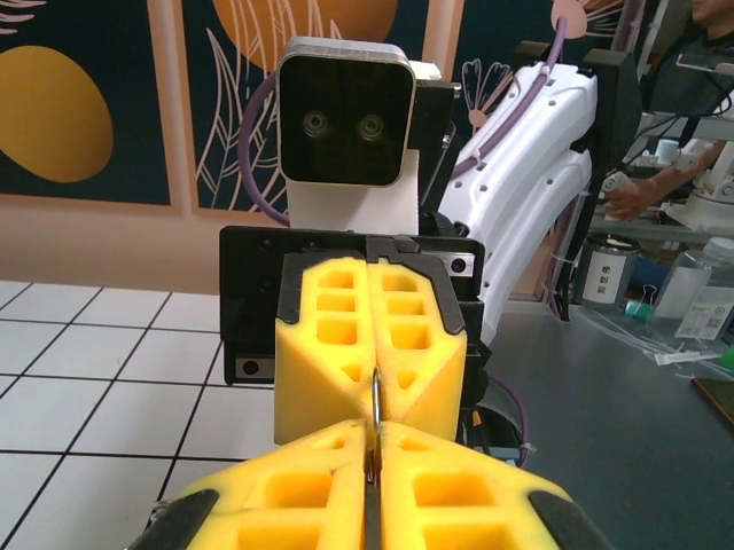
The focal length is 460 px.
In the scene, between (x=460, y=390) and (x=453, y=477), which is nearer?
(x=453, y=477)

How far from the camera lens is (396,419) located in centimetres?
9.5

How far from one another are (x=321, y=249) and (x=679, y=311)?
667mm

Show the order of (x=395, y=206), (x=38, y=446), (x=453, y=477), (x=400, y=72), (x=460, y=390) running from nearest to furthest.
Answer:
(x=453, y=477)
(x=460, y=390)
(x=400, y=72)
(x=395, y=206)
(x=38, y=446)

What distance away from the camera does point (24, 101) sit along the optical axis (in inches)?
24.01

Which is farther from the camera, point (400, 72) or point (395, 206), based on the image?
point (395, 206)

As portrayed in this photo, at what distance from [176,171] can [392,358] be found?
64.4 cm

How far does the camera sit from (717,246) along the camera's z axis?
59.1 centimetres

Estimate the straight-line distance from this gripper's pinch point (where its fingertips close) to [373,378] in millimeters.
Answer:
15

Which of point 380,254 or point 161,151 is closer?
point 380,254

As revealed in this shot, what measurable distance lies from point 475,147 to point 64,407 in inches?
18.66

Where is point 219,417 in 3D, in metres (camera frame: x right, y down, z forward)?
(-0.152, 0.147, 0.473)

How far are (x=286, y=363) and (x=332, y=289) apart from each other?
0.091ft

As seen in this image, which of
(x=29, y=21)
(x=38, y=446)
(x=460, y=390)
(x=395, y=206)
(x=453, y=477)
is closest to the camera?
(x=453, y=477)

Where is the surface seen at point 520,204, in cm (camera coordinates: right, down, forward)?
(12.5, -5.9, 36.3)

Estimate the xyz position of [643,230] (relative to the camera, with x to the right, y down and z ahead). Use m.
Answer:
(0.622, -0.104, 1.002)

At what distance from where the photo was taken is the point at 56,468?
1.331 ft

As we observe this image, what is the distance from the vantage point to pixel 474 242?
0.182 metres

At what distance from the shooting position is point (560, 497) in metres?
0.063

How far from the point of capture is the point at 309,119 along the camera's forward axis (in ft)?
0.490

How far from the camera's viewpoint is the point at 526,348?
63.0 cm

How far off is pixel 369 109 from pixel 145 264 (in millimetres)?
672

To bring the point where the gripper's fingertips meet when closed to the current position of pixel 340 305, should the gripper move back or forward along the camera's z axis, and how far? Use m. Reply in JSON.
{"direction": "forward", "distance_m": 0.034}

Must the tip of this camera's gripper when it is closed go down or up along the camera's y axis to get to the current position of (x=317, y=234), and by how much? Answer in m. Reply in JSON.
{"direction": "up", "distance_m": 0.050}

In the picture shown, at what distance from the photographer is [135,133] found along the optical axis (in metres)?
0.634

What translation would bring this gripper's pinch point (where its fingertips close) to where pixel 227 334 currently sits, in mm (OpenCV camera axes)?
(-53, -13, 76)

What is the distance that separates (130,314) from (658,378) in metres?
0.718
